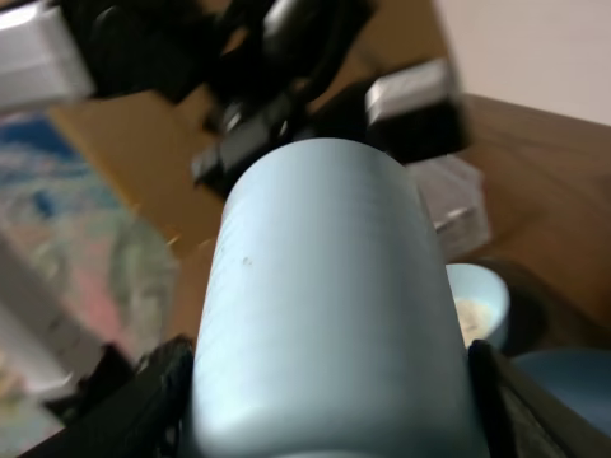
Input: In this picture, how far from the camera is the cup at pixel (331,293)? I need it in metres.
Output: 0.078 m
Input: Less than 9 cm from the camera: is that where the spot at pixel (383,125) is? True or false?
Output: false
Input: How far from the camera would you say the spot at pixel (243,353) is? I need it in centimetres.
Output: 7.4 cm
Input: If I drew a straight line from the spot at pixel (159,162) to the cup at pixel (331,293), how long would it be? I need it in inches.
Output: 37.1 in
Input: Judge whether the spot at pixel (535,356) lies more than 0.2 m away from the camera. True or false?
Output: true
